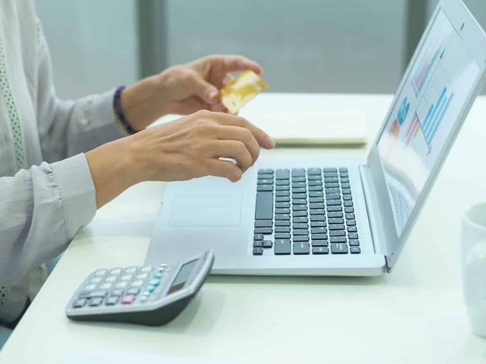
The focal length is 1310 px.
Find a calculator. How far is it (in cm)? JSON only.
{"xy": [140, 292], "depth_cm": 110.6}
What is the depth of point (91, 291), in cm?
112.8
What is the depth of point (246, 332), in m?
1.080
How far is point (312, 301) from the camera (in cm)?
112.6
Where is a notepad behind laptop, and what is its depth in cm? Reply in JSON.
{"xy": [310, 125], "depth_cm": 156.6}
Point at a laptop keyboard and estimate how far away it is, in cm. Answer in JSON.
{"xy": [305, 213], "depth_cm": 127.0}
